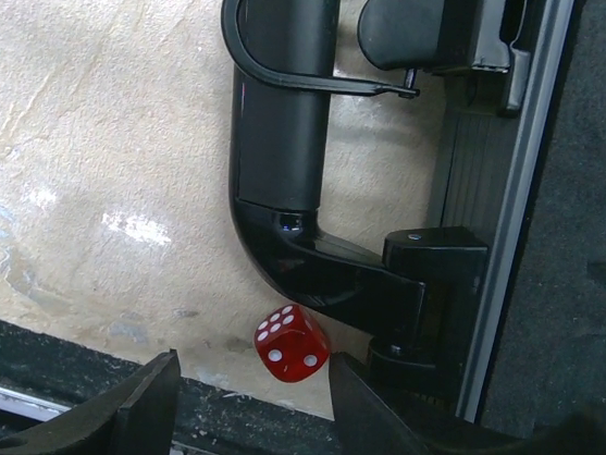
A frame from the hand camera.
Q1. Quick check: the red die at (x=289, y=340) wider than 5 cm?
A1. No

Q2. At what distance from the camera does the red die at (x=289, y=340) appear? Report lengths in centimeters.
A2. ~14.8 cm

